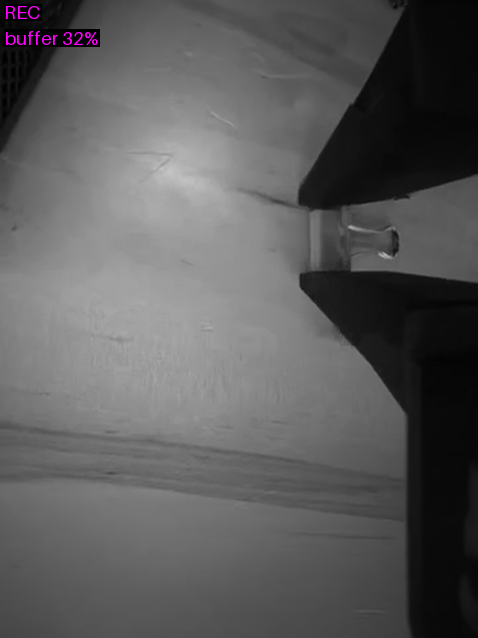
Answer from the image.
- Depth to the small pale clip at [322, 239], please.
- About 10.3 centimetres.
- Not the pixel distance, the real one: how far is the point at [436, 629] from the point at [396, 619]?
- About 10.2 centimetres.
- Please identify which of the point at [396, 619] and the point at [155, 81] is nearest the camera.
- The point at [155, 81].
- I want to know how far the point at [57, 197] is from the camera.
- About 9.3 centimetres.
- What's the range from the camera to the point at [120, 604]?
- About 10.7 centimetres.
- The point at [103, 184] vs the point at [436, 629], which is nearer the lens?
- The point at [436, 629].
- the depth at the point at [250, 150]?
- About 9.9 centimetres.
